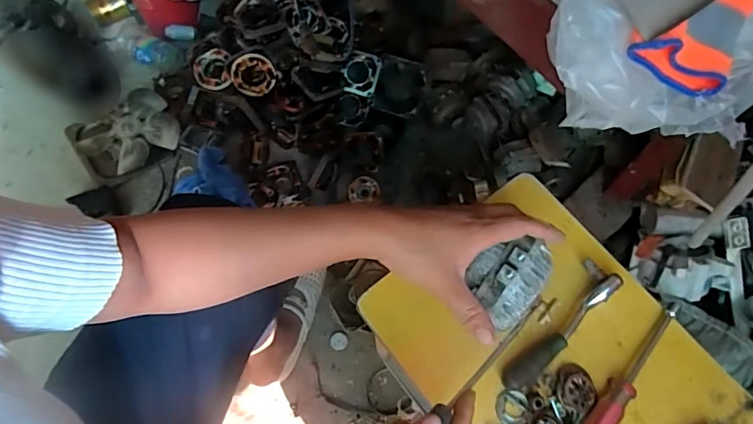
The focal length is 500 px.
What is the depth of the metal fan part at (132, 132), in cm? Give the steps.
Edge pixels: (80, 154), (165, 101)
Real size ≈ 20.3 cm
Size in the image = sqrt((165 - 80)^2 + (154 - 101)^2) = 100 px
Depth = focal length * real size / size in the image = 500 * 20.3 / 100 = 101.5 cm
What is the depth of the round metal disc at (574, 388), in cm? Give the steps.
Edge pixels: (577, 364), (577, 413)
Real size ≈ 4.5 cm
Size in the image = 413 - 364 = 49 px
Depth = focal length * real size / size in the image = 500 * 4.5 / 49 = 45.9 cm
